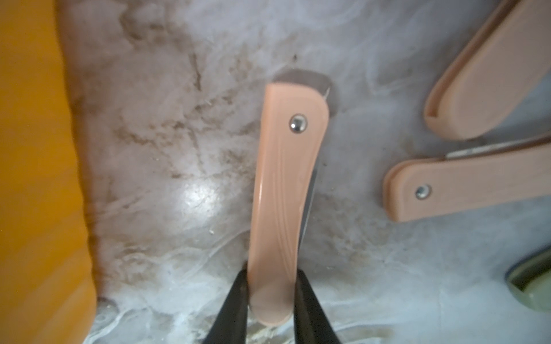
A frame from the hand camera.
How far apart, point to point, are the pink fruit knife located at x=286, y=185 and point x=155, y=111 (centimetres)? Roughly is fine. approximately 5 cm
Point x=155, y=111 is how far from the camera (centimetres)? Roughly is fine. approximately 7 cm
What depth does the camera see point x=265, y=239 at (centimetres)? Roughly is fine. approximately 8 cm
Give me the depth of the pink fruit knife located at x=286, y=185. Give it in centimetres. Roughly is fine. approximately 7 cm
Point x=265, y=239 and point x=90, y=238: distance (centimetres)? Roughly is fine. approximately 8 cm
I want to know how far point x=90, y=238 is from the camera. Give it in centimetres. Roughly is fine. approximately 9 cm
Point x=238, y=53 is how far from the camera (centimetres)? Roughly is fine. approximately 6 cm
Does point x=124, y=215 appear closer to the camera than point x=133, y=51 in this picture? nope
